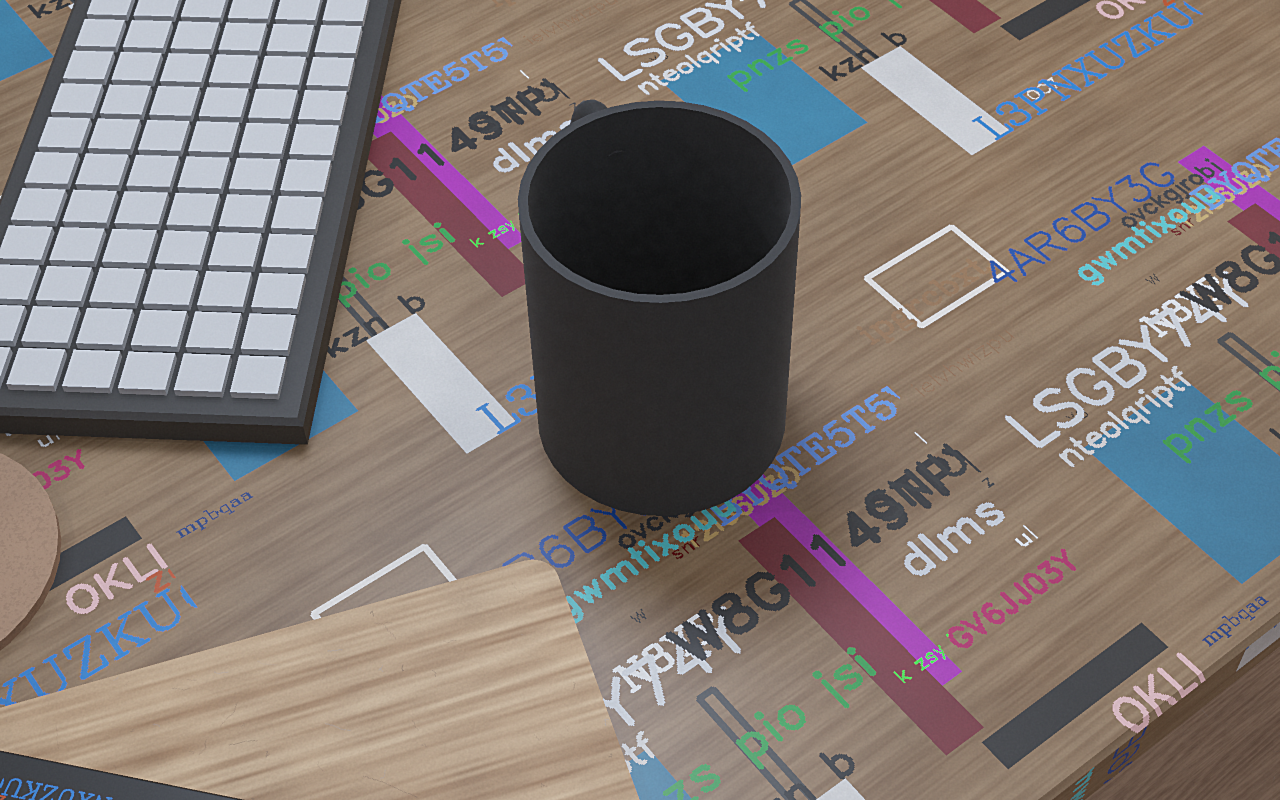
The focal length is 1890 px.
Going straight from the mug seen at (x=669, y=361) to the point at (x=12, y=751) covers 23 cm.
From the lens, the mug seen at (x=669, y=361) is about 56 cm away.
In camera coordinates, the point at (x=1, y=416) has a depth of 63 cm.
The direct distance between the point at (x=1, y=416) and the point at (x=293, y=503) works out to 10 cm.
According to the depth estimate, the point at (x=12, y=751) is 56 cm from the camera.
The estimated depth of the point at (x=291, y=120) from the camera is 72 cm.
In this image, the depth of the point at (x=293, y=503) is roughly 62 cm.
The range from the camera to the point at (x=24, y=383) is 64 cm.
